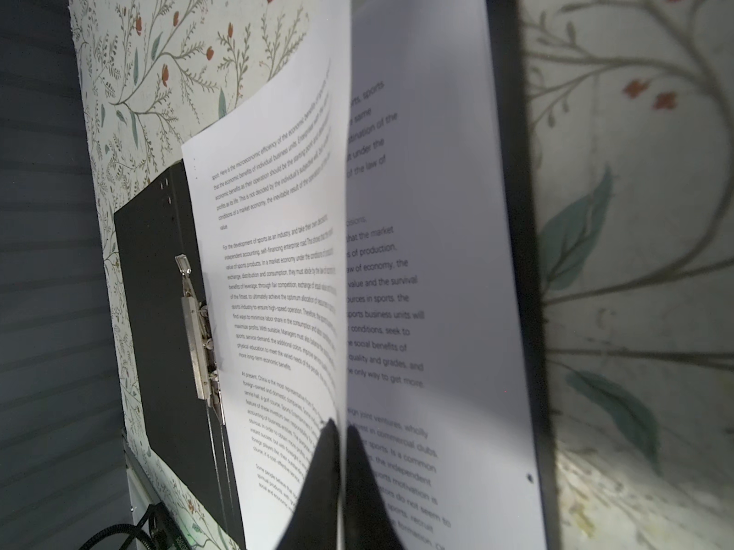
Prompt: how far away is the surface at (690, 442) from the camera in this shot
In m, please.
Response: The surface at (690, 442) appears at a camera distance of 0.083 metres.

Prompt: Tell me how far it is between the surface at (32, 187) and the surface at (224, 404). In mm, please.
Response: The surface at (32, 187) and the surface at (224, 404) are 502 millimetres apart.

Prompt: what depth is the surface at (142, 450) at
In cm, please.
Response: The surface at (142, 450) is at a depth of 45.2 centimetres.

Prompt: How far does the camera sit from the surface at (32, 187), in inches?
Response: The estimated depth of the surface at (32, 187) from the camera is 16.9 inches.

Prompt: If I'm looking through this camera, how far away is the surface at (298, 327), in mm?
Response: The z-distance from the camera to the surface at (298, 327) is 166 millimetres.

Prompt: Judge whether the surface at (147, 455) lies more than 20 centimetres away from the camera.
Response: yes

